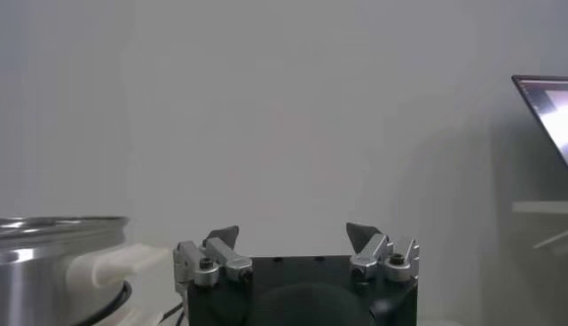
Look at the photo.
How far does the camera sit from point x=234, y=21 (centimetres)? It's 61.0 cm away.
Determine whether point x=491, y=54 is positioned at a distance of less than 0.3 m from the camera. nope
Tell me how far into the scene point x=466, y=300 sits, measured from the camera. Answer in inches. The camera is 23.7 in from point x=466, y=300.
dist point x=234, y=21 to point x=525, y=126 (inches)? 26.8 in
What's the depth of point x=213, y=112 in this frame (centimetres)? Depth: 59.4 cm.
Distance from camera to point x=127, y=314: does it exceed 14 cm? yep
